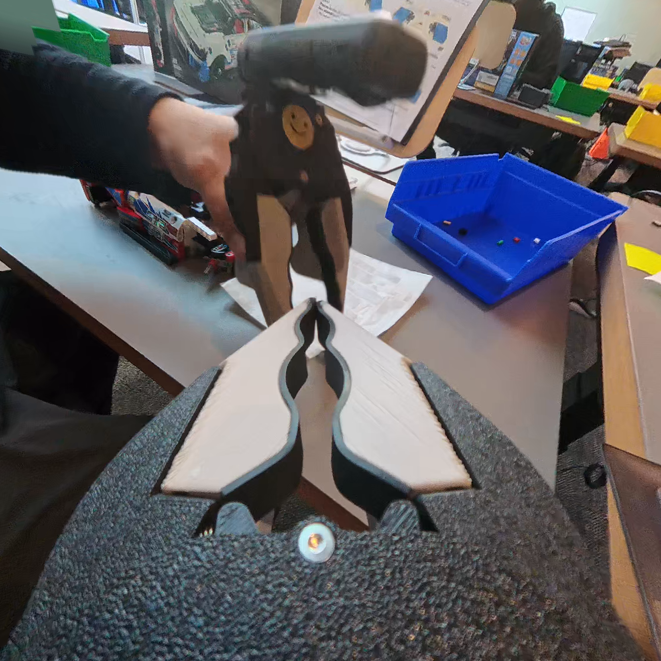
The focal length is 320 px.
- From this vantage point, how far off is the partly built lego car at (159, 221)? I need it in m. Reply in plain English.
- From where the picture was taken, the partly built lego car at (159, 221) is about 0.353 metres away.
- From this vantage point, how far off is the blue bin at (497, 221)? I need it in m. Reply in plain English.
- From where the picture was taken, the blue bin at (497, 221) is about 0.638 metres away.
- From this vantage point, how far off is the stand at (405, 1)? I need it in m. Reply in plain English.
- From where the picture was taken, the stand at (405, 1) is about 0.588 metres away.
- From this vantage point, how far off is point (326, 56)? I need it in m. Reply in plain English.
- From where the picture was taken, point (326, 56) is about 0.159 metres away.
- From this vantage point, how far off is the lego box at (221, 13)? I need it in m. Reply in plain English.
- From where the picture was taken, the lego box at (221, 13) is about 0.719 metres away.
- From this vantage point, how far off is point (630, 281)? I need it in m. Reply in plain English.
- From where the picture was taken, point (630, 281) is about 0.379 metres away.
